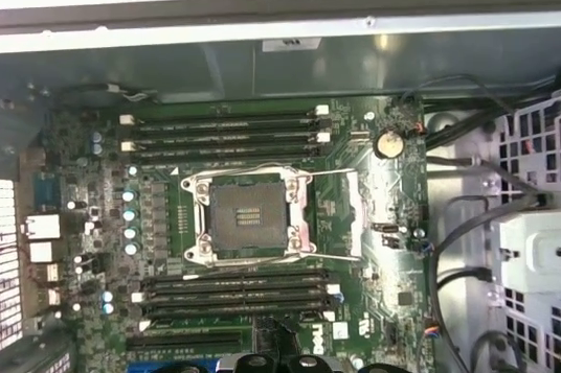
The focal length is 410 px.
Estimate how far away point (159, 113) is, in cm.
32.1
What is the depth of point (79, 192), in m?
0.323
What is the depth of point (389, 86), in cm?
30.1
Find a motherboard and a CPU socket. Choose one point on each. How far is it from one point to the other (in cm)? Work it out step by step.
Motherboard: pixel (221, 223), depth ≈ 32.3 cm
CPU socket: pixel (249, 217), depth ≈ 32.3 cm
Offset across the image ≈ 2.2 cm
Depth offset = 32.3 - 32.3 = 0.0 cm
Total distance = sqrt(offset across the image^2 + depth offset^2) = sqrt(2.2^2 + 0.0^2) = 2.2 cm
